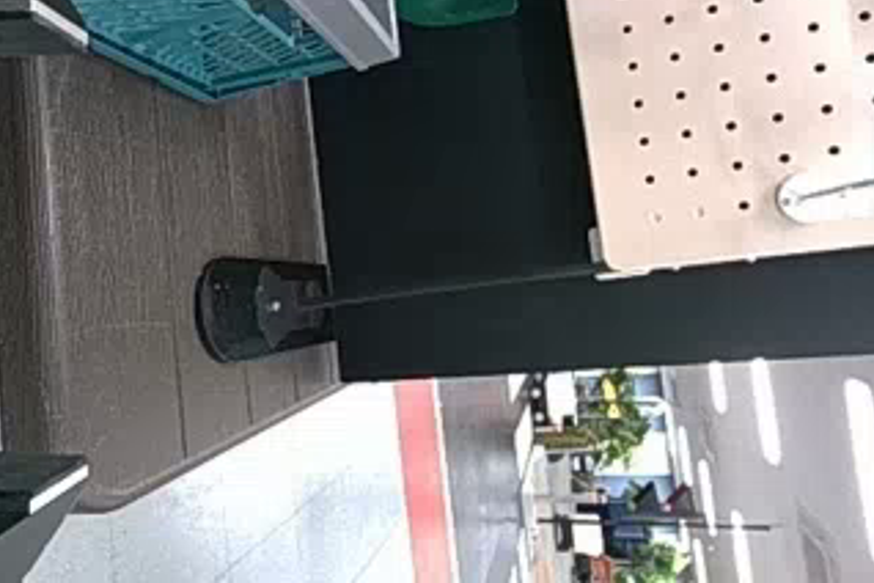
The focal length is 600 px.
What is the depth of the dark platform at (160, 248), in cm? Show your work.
True span ≈ 25.4 cm
Edge pixels: (152, 89), (172, 476)
Apparent span = √((172 - 152)² + (476 - 89)²) = 388 px
Distance = focal length · true span / apparent span = 600 · 25.4 / 388 = 39.3 cm
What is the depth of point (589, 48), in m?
0.461
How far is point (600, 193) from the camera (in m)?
0.457
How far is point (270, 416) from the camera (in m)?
0.492
